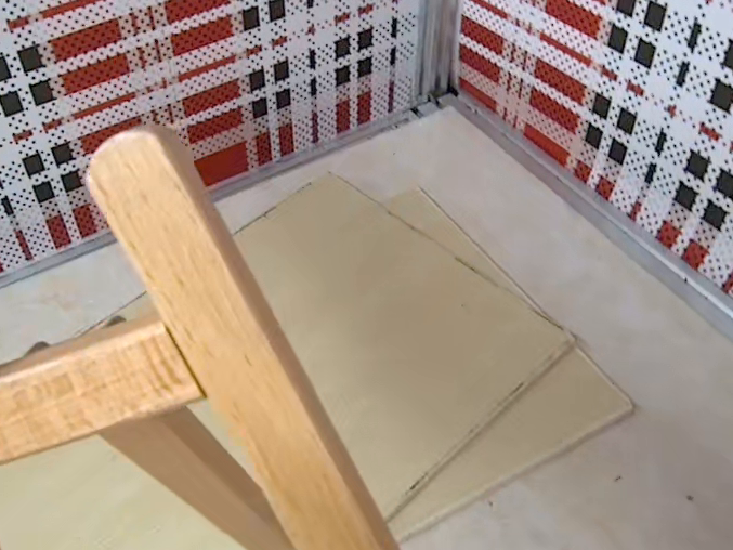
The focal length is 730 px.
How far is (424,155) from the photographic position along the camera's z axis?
822 mm

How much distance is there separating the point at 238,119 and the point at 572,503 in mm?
513

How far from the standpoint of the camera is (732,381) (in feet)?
2.063

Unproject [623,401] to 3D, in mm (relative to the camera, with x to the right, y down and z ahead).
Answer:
(196, 94, 609)

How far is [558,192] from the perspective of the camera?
81.4cm

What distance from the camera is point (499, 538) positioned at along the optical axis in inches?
20.78

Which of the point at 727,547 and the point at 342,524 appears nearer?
the point at 342,524

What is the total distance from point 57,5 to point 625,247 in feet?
1.893

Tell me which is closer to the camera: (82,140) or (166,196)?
(166,196)

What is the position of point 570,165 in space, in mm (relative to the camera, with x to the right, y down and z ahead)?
(211, -109, 835)

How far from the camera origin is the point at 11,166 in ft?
2.279

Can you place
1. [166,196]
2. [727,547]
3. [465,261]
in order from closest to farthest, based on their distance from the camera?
[166,196] < [727,547] < [465,261]

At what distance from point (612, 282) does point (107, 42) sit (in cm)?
51.5

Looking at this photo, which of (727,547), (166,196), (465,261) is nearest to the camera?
(166,196)

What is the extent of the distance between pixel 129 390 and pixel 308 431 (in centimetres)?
3.8

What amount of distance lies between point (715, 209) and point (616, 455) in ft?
0.824

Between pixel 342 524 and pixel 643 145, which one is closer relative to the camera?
pixel 342 524

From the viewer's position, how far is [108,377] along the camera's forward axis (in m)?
0.145

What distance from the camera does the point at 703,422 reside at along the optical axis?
0.600 metres

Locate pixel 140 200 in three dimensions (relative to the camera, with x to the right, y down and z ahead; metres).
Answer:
(-0.045, -0.014, 0.138)

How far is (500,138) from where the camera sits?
87.4 centimetres

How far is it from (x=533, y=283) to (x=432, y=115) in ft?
0.863

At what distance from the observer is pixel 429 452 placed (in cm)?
56.6
